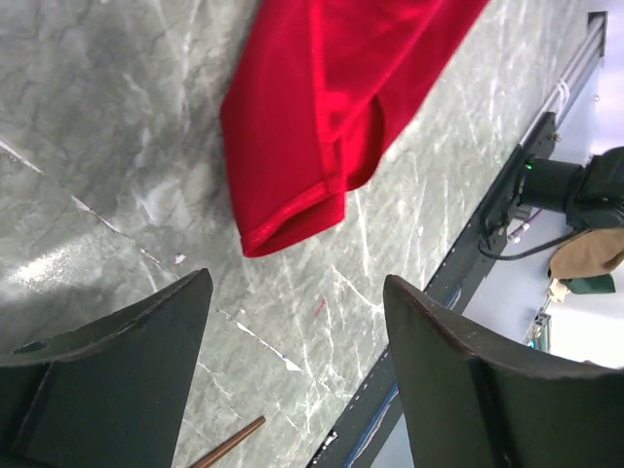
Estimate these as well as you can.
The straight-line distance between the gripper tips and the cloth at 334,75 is 12.6 centimetres.
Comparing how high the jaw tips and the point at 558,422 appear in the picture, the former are higher.
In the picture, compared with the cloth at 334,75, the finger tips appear lower.
